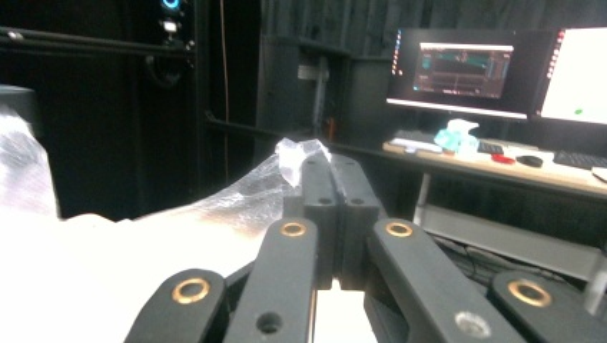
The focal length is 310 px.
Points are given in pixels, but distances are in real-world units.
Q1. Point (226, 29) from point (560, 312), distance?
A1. 5.1 ft

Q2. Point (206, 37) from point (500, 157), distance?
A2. 4.3 ft

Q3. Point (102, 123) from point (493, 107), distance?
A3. 5.5 ft

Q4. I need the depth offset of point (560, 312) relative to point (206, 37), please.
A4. -4.5 ft

